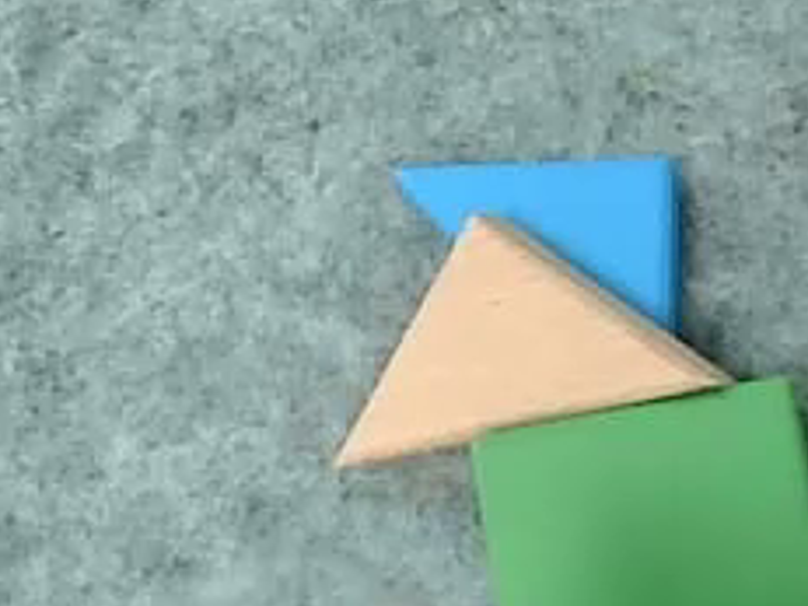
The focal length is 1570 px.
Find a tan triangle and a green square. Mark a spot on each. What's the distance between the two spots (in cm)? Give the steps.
Tan triangle: pixel (515, 338), depth ~ 15.6 cm
Green square: pixel (655, 530), depth ~ 15.0 cm
Gap across the image ~ 2.3 cm
Depth gap = 15.6 - 15.0 = 0.6 cm
Straight-line distance = sqrt(gap across the image**2 + depth gap**2) = sqrt(2.3**2 + 0.6**2) = 2.4 cm
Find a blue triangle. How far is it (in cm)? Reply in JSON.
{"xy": [603, 215], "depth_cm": 16.6}
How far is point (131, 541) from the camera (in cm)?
17.4
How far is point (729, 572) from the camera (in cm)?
14.8
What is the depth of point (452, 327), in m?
0.159
